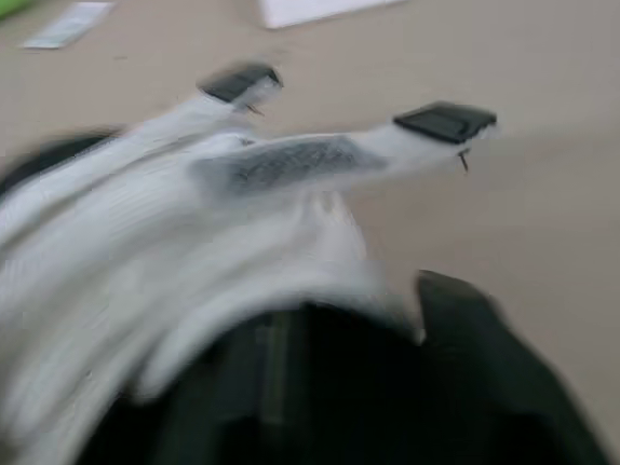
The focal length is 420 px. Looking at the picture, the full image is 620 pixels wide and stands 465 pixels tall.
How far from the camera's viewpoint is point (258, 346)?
0.063 m

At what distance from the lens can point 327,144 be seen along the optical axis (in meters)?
0.095

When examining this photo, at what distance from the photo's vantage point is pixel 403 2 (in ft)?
0.947

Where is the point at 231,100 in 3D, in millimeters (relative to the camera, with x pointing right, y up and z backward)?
(-19, 31, -102)

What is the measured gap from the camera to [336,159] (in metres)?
0.090

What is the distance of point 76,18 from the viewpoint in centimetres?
35.3

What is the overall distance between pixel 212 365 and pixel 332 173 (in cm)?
4.4

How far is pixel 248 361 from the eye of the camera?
0.203 ft

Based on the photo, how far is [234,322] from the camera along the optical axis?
0.068m

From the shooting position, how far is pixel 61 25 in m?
0.349

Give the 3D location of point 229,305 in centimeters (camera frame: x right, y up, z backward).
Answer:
(-1.3, -1.2, -7.1)

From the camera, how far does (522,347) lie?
68 millimetres

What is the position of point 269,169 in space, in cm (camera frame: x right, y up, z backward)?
(-0.8, 1.3, -8.5)
